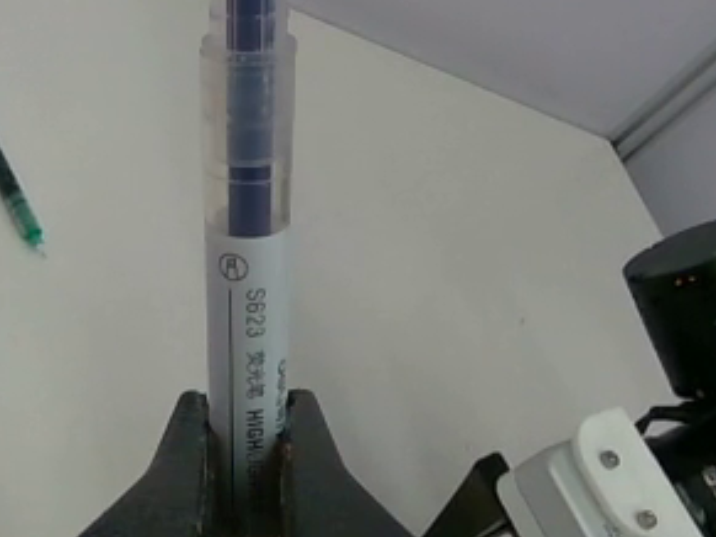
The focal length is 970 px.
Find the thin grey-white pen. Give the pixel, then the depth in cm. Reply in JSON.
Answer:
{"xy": [247, 215], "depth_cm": 11.1}

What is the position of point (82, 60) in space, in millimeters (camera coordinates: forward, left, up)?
(569, 166, 125)

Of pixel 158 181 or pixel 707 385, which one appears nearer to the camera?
pixel 707 385

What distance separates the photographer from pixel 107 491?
15.71 inches

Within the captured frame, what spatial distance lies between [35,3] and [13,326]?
0.814 ft

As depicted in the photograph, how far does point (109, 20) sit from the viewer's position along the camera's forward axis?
2.008ft

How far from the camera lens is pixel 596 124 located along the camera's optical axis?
3.471 ft

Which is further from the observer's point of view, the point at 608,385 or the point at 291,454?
the point at 608,385

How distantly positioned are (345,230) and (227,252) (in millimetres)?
520

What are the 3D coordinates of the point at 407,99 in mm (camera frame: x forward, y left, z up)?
(810, -39, 139)

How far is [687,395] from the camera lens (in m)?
0.38

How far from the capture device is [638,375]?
0.76m

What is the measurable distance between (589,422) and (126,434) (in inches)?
8.42

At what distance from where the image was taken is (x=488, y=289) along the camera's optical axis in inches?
27.65

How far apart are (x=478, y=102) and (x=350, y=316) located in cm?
37.6

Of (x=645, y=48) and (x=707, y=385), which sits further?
(x=645, y=48)

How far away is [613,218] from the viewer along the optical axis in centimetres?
92.0

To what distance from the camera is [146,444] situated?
0.43 m
